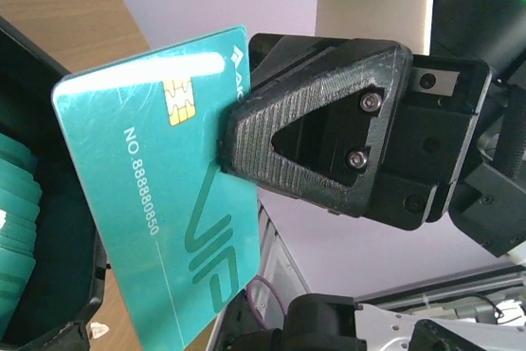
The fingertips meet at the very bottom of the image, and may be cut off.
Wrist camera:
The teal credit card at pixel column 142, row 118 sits six centimetres from the gripper's fingertips.
